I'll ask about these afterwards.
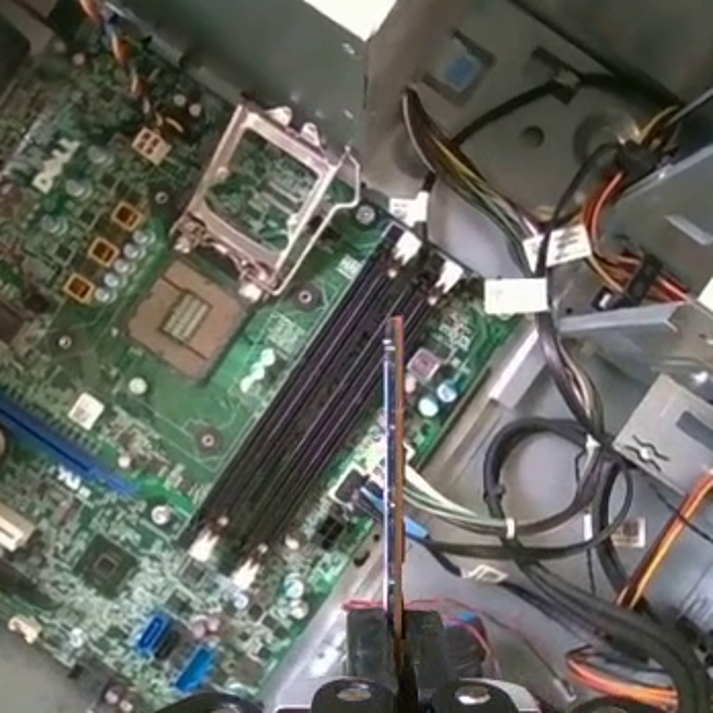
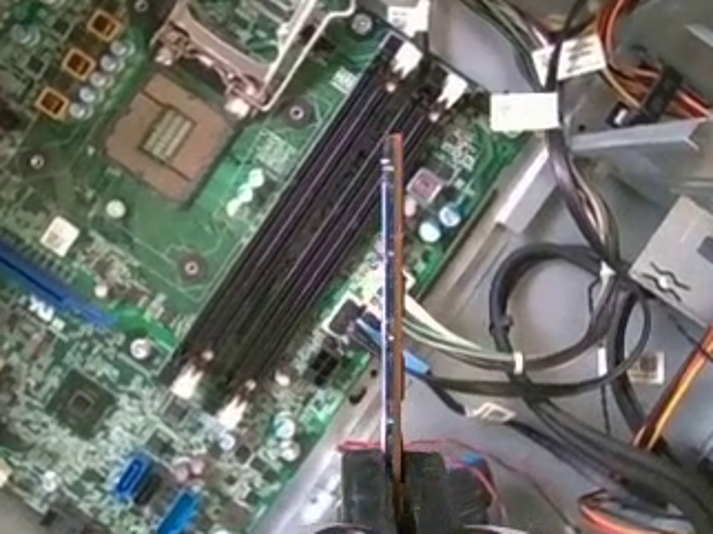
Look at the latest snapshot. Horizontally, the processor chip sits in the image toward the left.
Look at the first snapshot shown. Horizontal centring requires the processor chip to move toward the right.
